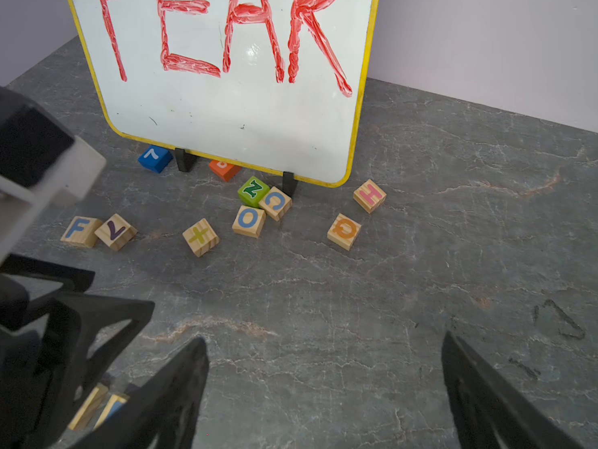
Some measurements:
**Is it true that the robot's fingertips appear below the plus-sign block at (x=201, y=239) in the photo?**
Yes.

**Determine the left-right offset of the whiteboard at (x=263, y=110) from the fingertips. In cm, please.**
Something like 7.1 cm to the left.

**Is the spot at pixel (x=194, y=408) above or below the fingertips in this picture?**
In the picture, the spot at pixel (x=194, y=408) is below the fingertips.

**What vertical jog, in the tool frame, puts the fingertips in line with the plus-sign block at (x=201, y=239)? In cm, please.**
The up/down move of the end effector in its own frame that lines it up with the plus-sign block at (x=201, y=239) is 8.9 cm down.

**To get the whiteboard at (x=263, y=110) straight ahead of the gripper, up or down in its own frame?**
In the gripper's frame, the vertical direction toward the whiteboard at (x=263, y=110) is up.

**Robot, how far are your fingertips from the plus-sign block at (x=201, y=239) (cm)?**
The fingertips are 26.0 cm from the plus-sign block at (x=201, y=239).

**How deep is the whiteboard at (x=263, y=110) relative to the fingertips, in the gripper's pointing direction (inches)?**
The whiteboard at (x=263, y=110): 10.3 in.

